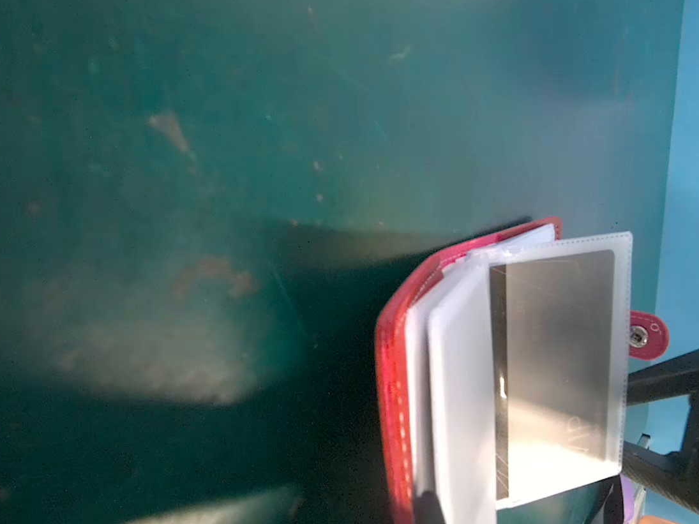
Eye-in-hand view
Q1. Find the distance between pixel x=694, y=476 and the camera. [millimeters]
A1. ~158 millimetres

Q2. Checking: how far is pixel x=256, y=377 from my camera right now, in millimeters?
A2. ~85 millimetres

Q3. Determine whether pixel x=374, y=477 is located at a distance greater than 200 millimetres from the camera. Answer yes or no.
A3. No

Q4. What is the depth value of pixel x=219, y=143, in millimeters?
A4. ~75 millimetres

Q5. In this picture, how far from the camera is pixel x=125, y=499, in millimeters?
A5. ~71 millimetres

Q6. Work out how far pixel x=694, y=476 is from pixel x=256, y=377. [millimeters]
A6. ~183 millimetres

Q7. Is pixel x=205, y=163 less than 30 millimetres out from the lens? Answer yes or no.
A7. No

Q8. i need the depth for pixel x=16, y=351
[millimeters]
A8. ~60 millimetres

